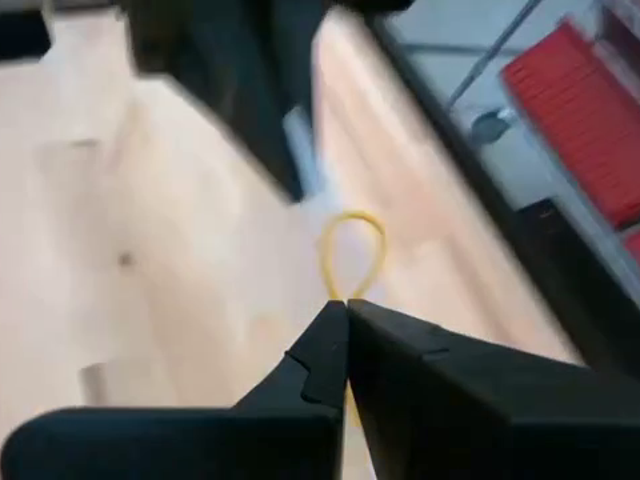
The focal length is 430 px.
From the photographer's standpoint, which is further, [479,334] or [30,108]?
[479,334]

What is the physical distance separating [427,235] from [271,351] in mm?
178

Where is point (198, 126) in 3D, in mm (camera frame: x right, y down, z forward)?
(-97, -90, 339)

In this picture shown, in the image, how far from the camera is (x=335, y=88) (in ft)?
1.413

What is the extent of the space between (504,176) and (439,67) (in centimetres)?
61.5

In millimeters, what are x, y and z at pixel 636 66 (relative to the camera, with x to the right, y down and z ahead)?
(774, -426, 1082)

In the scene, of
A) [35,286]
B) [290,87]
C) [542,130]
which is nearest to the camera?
[290,87]

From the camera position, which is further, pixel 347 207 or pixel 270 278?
pixel 347 207

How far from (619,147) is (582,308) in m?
0.929

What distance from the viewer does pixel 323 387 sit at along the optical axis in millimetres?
62

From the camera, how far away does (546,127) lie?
1.195 meters

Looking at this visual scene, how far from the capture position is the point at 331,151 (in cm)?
38.4

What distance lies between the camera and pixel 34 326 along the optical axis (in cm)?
22.6

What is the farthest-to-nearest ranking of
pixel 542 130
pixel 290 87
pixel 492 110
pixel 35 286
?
pixel 492 110 → pixel 542 130 → pixel 35 286 → pixel 290 87

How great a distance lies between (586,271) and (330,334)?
2.351ft

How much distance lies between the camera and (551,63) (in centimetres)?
119.4

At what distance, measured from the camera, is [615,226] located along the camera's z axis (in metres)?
1.095

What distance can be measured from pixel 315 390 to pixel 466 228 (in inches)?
14.39

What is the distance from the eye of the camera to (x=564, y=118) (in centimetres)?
116.9

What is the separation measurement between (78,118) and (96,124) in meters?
0.013

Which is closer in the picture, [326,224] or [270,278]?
[270,278]

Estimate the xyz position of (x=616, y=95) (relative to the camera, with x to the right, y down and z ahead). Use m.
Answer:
(0.739, -0.361, 1.100)

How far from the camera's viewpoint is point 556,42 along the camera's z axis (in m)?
1.188
